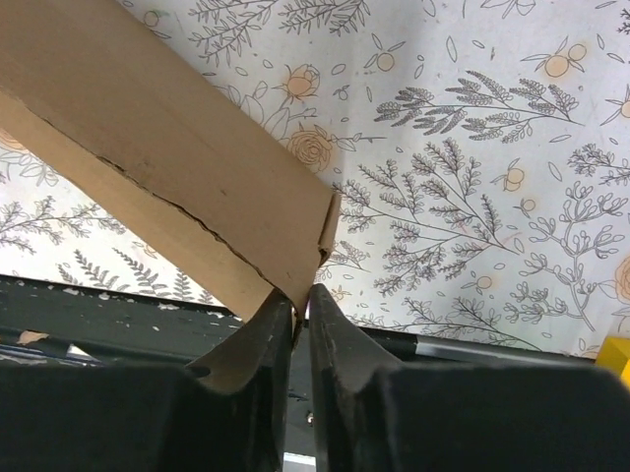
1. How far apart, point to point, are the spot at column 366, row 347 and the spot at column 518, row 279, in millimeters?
218 millimeters
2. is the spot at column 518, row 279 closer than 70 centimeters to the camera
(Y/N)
Y
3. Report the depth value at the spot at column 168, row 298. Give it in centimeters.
29.8 centimeters
